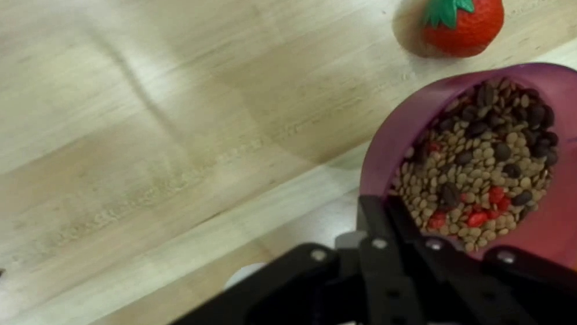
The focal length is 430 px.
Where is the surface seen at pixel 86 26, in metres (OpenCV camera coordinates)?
(-0.109, -0.073, 0.238)

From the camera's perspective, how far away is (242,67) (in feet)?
0.842

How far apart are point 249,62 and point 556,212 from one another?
187mm

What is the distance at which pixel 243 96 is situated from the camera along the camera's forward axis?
261 millimetres

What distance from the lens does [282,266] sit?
0.112m

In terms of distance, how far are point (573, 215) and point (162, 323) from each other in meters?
0.254

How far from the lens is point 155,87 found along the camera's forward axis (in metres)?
0.250

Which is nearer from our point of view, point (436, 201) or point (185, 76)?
point (436, 201)

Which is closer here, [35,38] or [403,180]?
[403,180]

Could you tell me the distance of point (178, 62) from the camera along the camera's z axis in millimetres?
250

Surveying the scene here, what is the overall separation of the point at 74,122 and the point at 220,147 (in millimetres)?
82

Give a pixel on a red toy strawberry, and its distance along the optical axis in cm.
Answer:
(480, 26), 23.2 cm

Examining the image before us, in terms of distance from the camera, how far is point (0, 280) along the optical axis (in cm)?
26.0

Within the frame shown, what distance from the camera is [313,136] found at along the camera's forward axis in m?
0.274

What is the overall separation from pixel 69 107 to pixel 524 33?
11.46 inches

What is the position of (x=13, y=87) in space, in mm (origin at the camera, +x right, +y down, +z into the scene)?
(-148, -40, 238)

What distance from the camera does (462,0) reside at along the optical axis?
229 mm

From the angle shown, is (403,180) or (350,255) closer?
(350,255)
